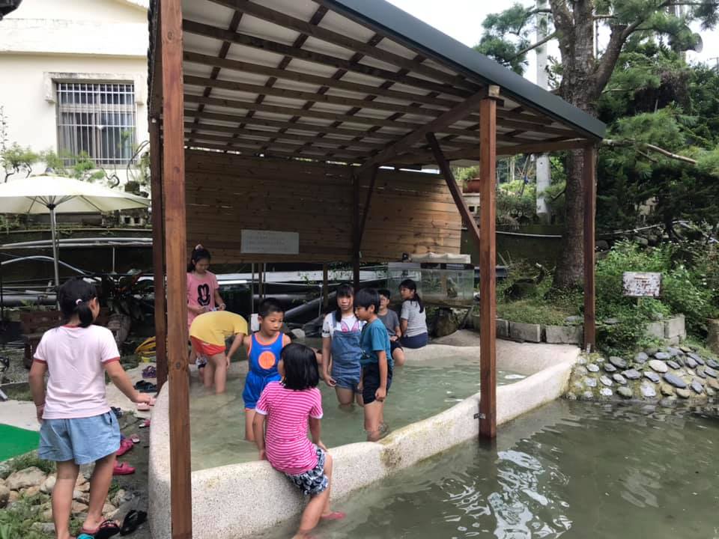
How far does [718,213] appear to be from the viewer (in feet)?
30.1

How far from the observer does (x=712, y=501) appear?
354 cm

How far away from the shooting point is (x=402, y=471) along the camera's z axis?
154 inches

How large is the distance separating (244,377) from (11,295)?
5.55 metres

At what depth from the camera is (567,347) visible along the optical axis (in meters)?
6.78

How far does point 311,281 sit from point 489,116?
7294mm

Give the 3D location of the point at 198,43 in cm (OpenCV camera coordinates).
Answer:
(-138, -194, 422)

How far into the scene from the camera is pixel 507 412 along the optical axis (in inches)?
201

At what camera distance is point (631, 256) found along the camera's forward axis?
7820 millimetres

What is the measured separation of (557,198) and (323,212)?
6669 millimetres

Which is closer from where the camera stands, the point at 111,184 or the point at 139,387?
the point at 139,387

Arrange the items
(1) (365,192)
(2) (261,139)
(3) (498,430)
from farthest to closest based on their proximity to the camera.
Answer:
(1) (365,192)
(2) (261,139)
(3) (498,430)

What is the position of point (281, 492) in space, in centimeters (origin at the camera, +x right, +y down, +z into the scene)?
(-49, 141, 310)

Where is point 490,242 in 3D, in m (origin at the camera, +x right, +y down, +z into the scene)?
(1.26, -0.26, 4.71)

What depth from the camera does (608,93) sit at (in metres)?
11.6

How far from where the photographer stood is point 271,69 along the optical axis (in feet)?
15.4

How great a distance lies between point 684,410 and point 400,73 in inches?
192

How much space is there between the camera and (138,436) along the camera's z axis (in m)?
4.46

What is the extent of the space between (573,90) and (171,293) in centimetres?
769

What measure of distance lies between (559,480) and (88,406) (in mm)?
3399

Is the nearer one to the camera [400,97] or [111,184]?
[400,97]

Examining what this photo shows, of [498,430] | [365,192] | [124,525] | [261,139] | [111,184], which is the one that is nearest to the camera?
[124,525]
